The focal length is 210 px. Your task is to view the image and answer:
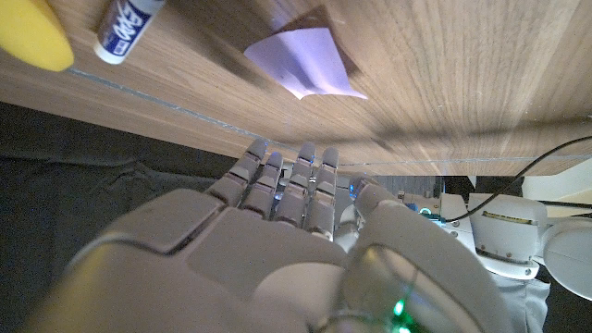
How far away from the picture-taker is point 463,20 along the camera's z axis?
120 mm

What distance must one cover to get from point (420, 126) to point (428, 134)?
0.04 m

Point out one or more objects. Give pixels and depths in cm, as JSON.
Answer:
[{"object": "marker", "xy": [129, 27], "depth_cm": 12.4}]

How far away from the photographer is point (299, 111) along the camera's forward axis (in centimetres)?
26.4

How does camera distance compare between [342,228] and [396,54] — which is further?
[342,228]

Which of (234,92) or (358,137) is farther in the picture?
(358,137)

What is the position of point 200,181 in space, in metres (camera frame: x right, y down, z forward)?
(-0.273, 0.020, 0.564)

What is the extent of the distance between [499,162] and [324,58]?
1.580ft

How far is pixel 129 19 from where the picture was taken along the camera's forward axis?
0.391 feet

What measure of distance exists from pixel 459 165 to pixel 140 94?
0.62 metres

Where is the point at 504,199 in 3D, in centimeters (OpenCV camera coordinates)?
(26.3, 3.0, 26.3)

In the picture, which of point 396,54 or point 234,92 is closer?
point 396,54

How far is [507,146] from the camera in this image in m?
0.33

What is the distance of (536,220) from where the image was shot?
0.807ft

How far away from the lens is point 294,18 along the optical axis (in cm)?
12.8

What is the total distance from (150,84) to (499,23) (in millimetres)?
303

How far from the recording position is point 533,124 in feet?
0.80

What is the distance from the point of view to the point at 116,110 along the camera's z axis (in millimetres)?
325
